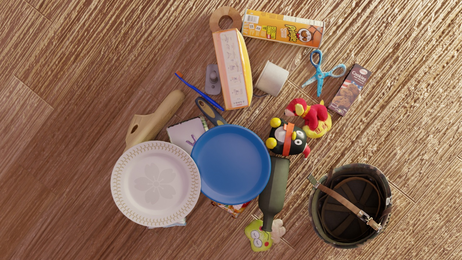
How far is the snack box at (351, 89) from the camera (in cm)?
92.5
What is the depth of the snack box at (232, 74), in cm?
88.2
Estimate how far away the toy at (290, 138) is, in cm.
91.1
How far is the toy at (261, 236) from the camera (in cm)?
95.5
